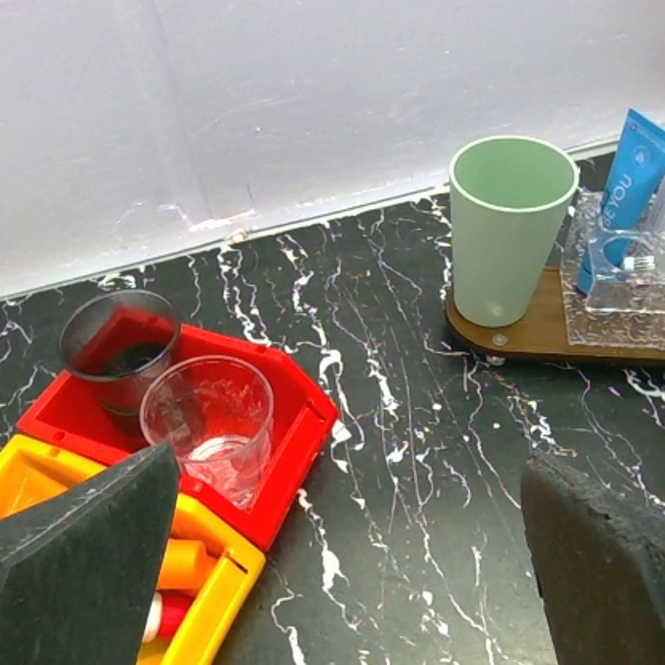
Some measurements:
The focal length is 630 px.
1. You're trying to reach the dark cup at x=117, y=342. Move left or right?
left
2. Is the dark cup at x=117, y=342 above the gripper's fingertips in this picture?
yes
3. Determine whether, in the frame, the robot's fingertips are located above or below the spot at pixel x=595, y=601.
above
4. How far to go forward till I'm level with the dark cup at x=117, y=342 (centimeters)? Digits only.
24.0
